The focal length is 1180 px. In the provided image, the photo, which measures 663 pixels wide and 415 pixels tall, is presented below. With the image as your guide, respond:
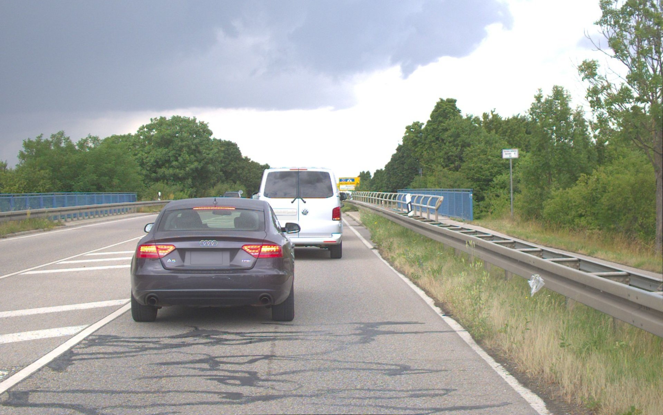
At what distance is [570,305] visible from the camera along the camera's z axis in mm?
12725

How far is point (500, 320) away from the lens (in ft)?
38.8

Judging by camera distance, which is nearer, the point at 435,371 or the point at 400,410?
the point at 400,410

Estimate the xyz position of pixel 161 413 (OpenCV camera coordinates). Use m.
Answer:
(-1.14, 1.42, 8.04)

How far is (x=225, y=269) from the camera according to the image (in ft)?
40.7

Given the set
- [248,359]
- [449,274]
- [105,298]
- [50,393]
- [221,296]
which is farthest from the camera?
[449,274]

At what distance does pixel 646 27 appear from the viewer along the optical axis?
24546 millimetres

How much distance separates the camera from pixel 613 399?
785cm

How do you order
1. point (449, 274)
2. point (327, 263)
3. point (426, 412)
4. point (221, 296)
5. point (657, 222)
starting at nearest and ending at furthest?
1. point (426, 412)
2. point (221, 296)
3. point (449, 274)
4. point (327, 263)
5. point (657, 222)

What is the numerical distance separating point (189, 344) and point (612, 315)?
425 centimetres

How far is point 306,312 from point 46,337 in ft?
11.7

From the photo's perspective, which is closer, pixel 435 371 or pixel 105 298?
pixel 435 371

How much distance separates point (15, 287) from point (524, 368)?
10404 mm

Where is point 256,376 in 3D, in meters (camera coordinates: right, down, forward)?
(-0.59, 1.39, 9.61)

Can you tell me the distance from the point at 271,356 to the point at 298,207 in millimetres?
13779

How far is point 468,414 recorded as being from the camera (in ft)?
26.5

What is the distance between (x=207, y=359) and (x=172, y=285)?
192cm

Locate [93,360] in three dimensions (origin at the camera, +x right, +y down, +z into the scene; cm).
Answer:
(-211, 139, 1057)

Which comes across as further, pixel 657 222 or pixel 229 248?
pixel 657 222

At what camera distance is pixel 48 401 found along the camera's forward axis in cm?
854

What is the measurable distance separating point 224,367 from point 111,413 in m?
2.25

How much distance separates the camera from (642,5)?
25774mm

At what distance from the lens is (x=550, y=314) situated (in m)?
11.6
